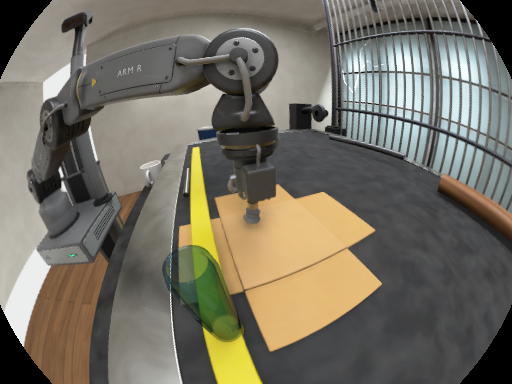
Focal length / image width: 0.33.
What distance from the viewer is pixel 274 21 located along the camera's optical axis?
76.78 inches

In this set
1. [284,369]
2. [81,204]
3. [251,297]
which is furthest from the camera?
[81,204]

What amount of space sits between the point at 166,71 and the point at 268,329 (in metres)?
0.254

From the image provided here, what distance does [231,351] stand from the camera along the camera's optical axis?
0.084 m

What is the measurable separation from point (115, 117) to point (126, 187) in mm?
1263

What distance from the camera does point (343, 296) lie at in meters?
0.123

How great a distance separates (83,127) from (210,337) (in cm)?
38.8

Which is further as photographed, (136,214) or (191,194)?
(136,214)

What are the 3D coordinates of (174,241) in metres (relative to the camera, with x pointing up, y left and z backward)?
(-0.068, 0.113, -0.208)

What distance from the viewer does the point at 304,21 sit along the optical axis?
76.79 inches

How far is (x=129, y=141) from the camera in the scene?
7.067 feet

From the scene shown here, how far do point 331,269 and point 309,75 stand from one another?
3.598 metres

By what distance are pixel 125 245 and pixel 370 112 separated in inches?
50.60

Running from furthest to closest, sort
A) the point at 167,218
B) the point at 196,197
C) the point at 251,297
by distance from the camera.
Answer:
the point at 196,197, the point at 167,218, the point at 251,297

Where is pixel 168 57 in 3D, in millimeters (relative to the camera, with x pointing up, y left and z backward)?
(134, 87, -114)

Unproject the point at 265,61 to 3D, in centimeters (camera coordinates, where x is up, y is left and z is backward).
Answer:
(11.4, -0.8, -11.7)

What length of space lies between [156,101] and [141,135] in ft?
1.974

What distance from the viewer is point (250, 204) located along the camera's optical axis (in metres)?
0.222

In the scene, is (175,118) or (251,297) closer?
(251,297)

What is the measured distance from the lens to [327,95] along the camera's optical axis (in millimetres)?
2975

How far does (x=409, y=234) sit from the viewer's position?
176 millimetres

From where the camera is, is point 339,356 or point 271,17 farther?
point 271,17

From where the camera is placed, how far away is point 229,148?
0.545 ft
